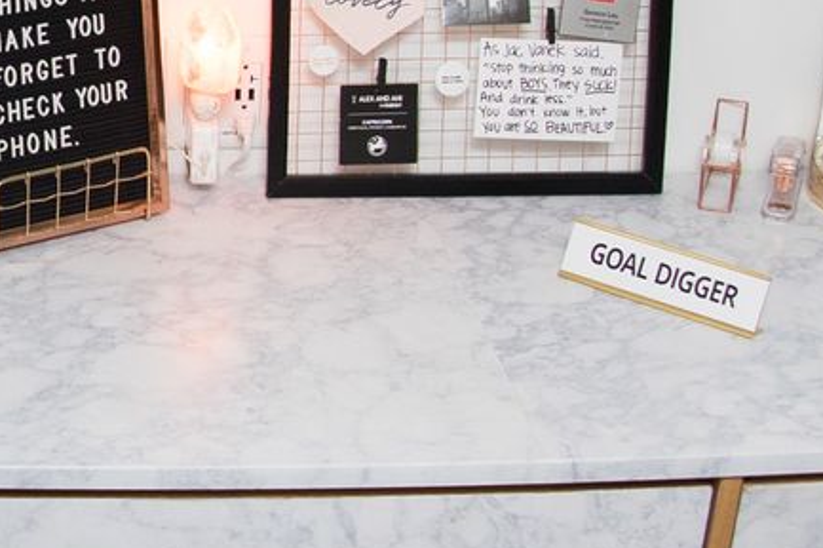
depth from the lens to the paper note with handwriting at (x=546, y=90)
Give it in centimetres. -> about 247.9 cm
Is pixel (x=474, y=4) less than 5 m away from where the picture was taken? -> yes
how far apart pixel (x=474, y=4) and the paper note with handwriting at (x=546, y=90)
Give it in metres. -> about 0.109 m
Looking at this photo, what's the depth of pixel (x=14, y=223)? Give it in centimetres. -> about 232.7 cm
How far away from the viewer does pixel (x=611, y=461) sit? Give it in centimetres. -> about 210.8 cm
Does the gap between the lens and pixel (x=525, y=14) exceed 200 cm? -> yes
